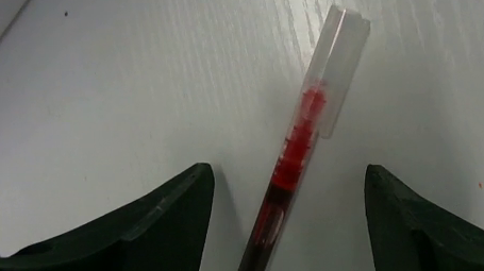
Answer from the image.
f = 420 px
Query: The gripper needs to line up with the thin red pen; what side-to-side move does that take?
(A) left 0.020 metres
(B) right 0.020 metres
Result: B
